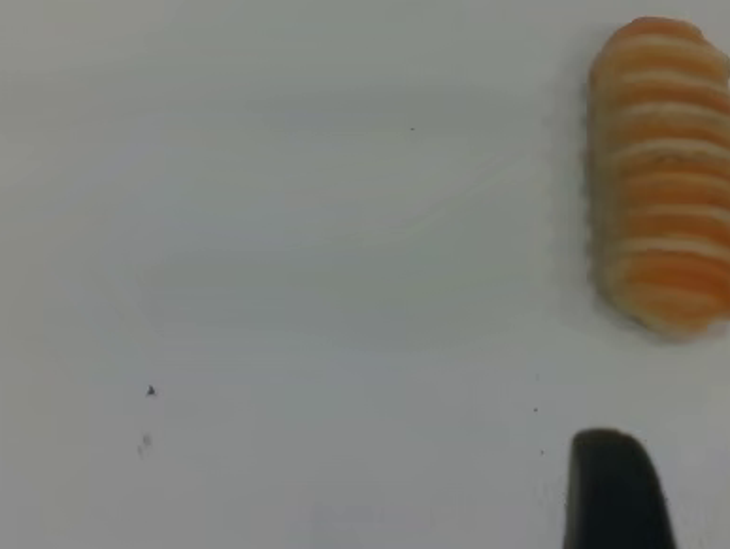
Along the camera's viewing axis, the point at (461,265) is forty-nine centimetres out.
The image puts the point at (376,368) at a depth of forty-seven centimetres.
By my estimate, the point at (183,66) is fifty-four centimetres from the camera.
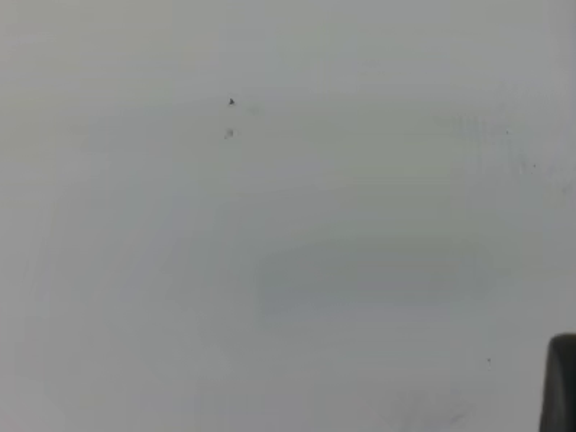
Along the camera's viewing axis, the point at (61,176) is fifty centimetres out.
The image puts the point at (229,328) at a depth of forty-six centimetres.
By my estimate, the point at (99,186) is fifty centimetres from the camera.
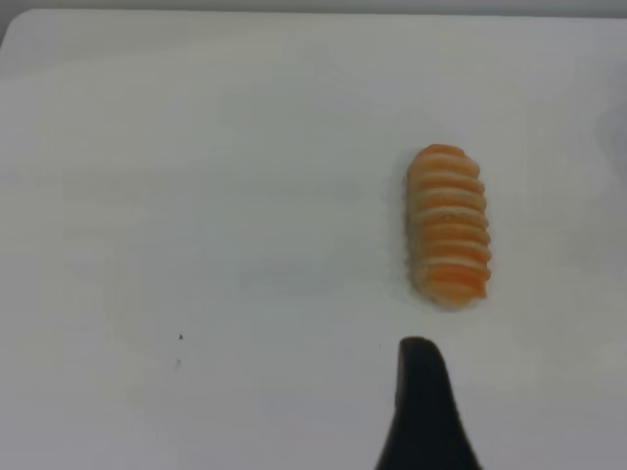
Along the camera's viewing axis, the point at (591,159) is fifty-six centimetres out.
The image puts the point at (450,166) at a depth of fifty-one centimetres.
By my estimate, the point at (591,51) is sixty-three centimetres from the camera.
